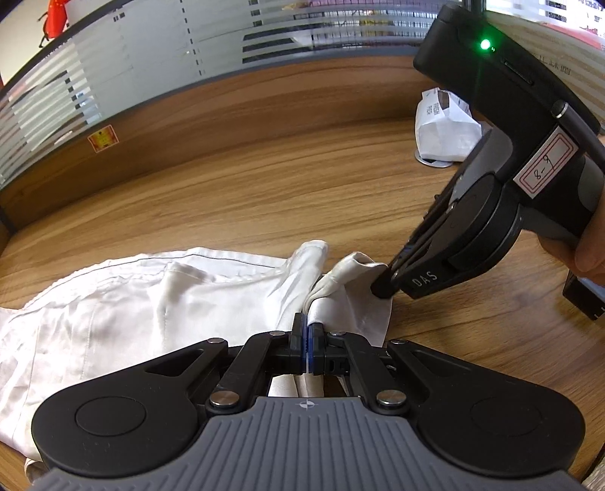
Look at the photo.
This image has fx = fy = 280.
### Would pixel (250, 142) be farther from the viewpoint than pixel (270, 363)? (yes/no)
yes

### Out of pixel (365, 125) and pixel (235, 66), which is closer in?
pixel (235, 66)

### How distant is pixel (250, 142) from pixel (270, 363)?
0.474m

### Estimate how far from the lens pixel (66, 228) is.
0.427m

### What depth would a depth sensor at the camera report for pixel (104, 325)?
0.257m

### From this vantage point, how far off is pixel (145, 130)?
0.428m

